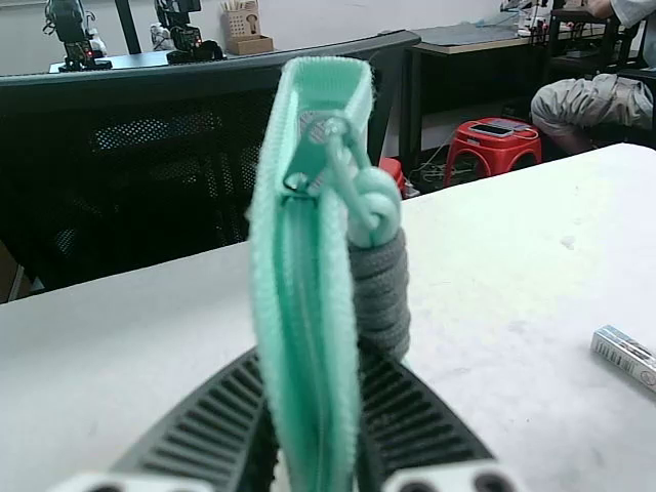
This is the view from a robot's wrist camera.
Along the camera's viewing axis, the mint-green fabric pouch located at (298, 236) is 105 mm out.
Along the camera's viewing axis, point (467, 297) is 429 mm out.
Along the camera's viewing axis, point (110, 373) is 355 mm out.
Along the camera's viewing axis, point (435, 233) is 537 mm out.
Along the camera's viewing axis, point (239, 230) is 586 mm out.
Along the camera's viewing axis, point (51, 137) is 439 mm out.
